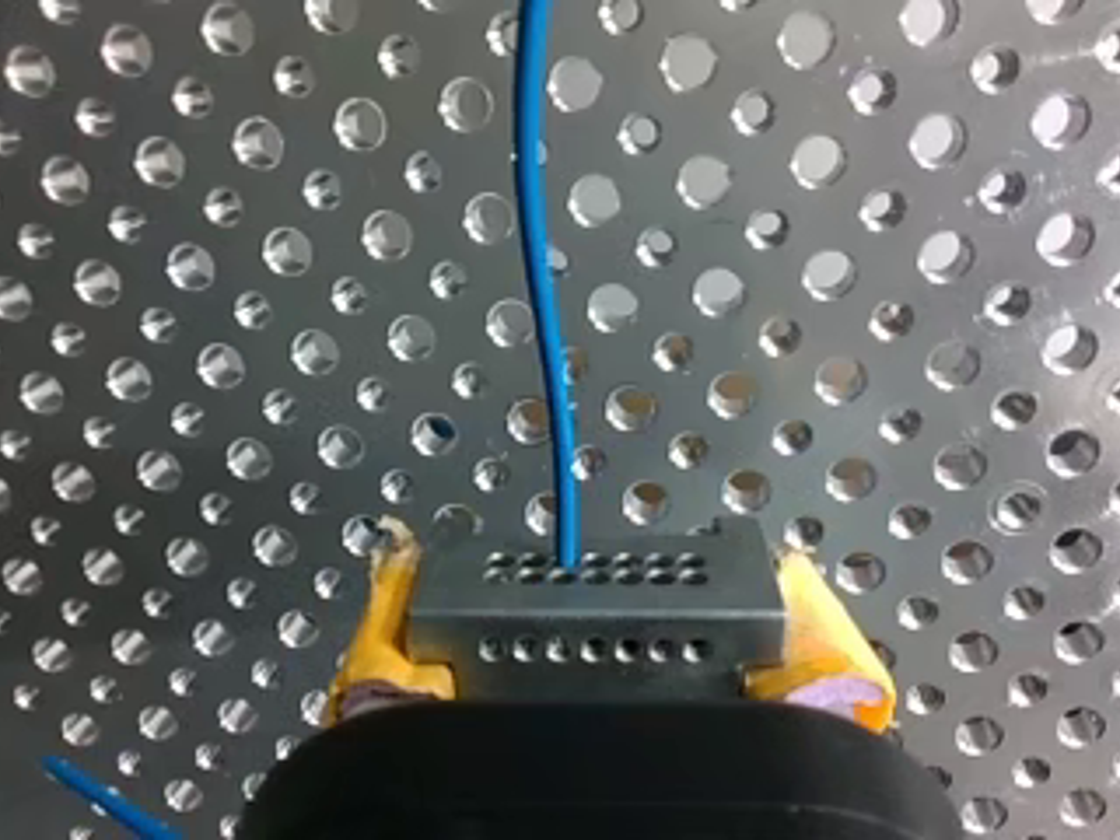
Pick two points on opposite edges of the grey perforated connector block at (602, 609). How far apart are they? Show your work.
Real size ≈ 4.1 cm
Edge pixels: (411, 609), (782, 609)
Size in pixels = 782 − 411 = 371 px
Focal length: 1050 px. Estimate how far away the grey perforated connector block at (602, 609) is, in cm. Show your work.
Distance = focal length × real size / size in pixels = 1050 × 4.1 / 371 = 11.6 cm
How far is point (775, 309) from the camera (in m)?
0.195
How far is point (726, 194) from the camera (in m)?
0.189
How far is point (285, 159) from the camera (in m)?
0.197
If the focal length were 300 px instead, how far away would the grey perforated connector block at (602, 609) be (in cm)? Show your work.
Distance = focal length × real size / size in pixels = 300 × 4.1 / 371 = 3.3 cm
